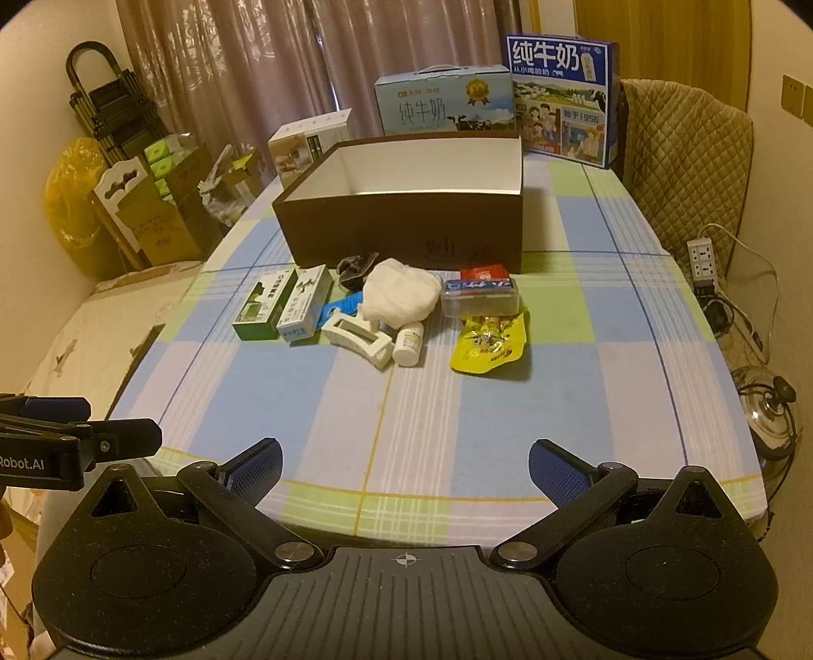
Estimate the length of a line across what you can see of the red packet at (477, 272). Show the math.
Real size ~ 5.9 cm
Edge pixels: (460, 274), (506, 271)
Size in the image = sqrt((506 - 460)**2 + (274 - 271)**2) = 46 px
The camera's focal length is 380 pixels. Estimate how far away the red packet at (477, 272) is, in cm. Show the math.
Depth = focal length * real size / size in the image = 380 * 5.9 / 46 = 48.7 cm
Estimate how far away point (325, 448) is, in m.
0.355
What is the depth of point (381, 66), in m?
1.310
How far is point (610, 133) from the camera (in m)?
0.586
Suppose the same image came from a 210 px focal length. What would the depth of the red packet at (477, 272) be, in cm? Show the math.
Depth = focal length * real size / size in the image = 210 * 5.9 / 46 = 26.9 cm
